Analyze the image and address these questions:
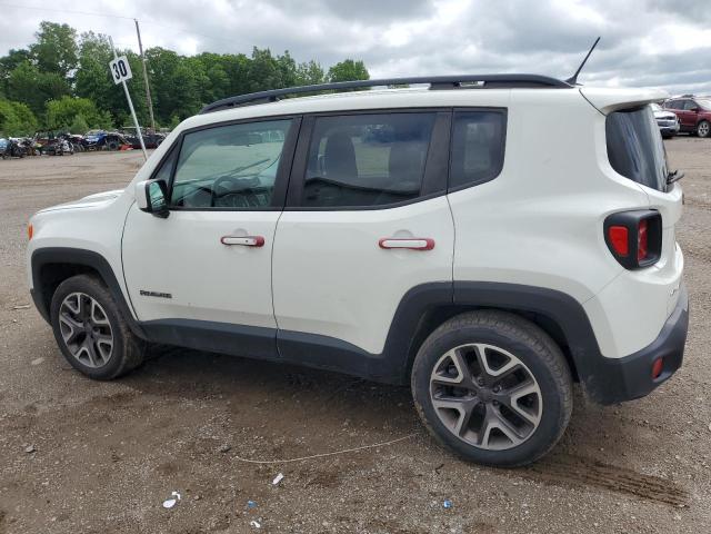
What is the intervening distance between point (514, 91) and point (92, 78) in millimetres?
88722

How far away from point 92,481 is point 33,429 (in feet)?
2.59

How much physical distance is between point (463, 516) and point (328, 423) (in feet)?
3.46

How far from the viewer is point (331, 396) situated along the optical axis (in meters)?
3.68

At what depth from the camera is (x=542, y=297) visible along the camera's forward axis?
2.52 m

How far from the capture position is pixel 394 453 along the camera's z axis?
3.04 metres

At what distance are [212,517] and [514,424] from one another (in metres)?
1.47

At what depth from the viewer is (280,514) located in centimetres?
261

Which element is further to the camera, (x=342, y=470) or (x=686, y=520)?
(x=342, y=470)

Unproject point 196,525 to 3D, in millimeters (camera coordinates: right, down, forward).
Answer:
(-701, 1135, 2562)

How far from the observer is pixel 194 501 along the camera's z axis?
2.72m

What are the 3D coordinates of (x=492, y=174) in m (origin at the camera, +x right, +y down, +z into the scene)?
(0.63, -0.42, 2.66)

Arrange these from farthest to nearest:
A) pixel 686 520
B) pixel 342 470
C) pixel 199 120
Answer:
pixel 199 120 > pixel 342 470 > pixel 686 520

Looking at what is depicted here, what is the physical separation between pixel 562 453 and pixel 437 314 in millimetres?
966

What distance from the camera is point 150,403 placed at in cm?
370

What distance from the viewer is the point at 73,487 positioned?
9.41 feet

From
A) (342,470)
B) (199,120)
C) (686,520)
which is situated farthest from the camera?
(199,120)

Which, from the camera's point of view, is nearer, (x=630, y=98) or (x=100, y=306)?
(x=630, y=98)

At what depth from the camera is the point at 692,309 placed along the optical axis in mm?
4895

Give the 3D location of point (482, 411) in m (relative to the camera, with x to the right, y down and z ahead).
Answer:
(0.62, 0.70, 2.85)

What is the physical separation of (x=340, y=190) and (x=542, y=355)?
128cm

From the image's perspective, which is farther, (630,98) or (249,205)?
(249,205)

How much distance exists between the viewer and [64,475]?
2.97 m
